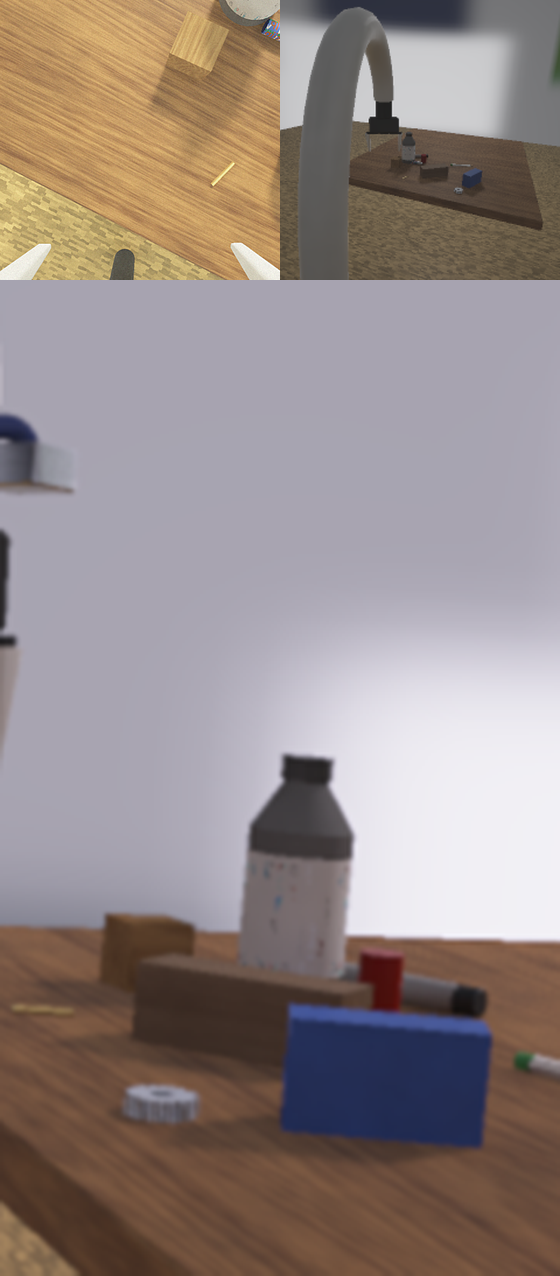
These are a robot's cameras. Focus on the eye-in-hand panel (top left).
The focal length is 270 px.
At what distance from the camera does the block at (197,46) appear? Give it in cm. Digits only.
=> 22.4
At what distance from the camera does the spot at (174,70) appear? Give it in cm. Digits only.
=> 26.2
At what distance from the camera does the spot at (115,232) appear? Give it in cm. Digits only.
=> 119.4
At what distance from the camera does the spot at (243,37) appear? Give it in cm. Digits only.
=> 26.1
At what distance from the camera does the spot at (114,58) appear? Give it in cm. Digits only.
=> 26.2
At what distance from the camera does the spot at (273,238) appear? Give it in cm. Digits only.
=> 26.5
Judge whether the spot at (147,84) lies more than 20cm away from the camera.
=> yes
